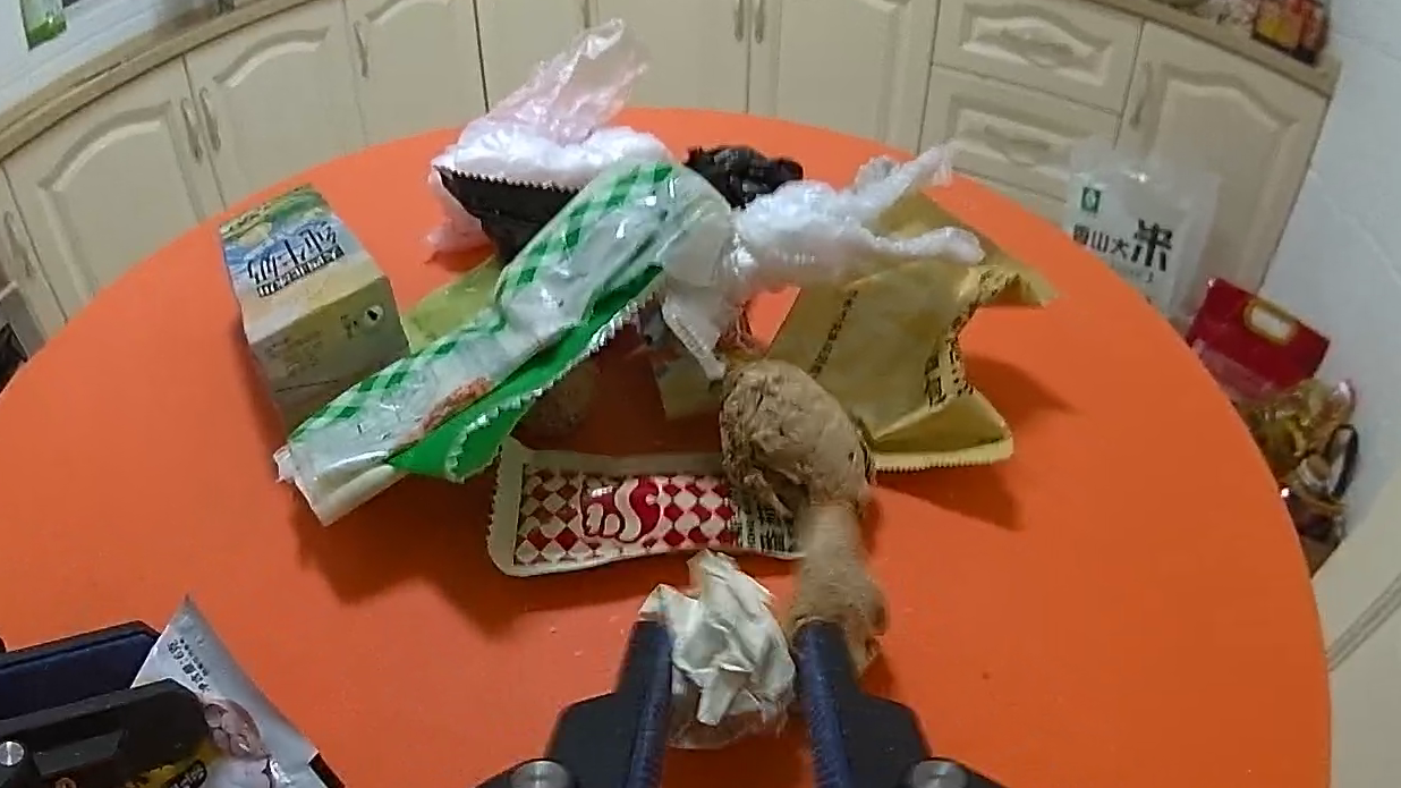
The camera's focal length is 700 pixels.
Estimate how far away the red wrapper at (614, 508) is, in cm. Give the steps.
True size ≈ 6.2 cm
Endpoints: (493, 508), (757, 508)
Size in the image = 757 - 493 = 264 px
Depth = focal length * true size / size in the image = 700 * 6.2 / 264 = 16.4 cm
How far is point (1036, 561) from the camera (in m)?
0.16
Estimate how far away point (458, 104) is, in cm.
163.9
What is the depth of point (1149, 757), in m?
0.12
